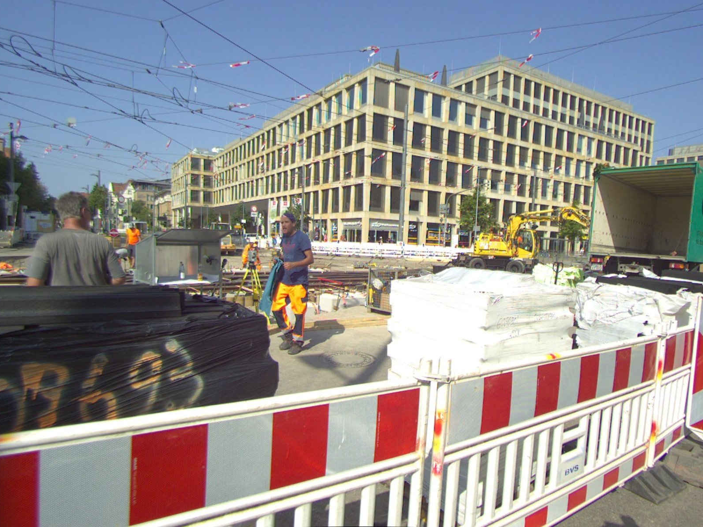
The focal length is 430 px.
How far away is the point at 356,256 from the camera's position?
33268 millimetres

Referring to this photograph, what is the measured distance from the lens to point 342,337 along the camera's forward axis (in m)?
6.71

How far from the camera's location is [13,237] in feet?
111

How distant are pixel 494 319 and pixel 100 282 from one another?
9.02ft

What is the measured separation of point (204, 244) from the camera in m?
9.02

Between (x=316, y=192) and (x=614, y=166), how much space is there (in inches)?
1837

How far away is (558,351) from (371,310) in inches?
152

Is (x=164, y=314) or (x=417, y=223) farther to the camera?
(x=417, y=223)

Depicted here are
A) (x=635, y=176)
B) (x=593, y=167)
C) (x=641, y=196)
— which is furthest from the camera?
(x=641, y=196)

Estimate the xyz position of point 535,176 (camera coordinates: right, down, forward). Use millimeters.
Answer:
(27056, -12275, 63024)

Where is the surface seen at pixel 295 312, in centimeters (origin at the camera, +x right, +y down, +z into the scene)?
(-78, 65, 599)

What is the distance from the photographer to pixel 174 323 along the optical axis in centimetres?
919

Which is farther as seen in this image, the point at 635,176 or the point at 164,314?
the point at 635,176

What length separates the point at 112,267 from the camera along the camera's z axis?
3.20m

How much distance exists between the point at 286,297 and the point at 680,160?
1158 cm

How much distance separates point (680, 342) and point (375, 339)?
403cm

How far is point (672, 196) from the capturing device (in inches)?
658

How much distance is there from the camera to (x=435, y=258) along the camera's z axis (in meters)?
32.0

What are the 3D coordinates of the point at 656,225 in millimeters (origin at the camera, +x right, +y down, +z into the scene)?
(12278, -1488, 17130)

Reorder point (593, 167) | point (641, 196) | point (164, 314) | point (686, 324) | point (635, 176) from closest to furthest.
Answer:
point (686, 324), point (164, 314), point (593, 167), point (635, 176), point (641, 196)

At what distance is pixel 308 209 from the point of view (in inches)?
2349

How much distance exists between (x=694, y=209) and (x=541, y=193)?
186 feet

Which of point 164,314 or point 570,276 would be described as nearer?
point 164,314
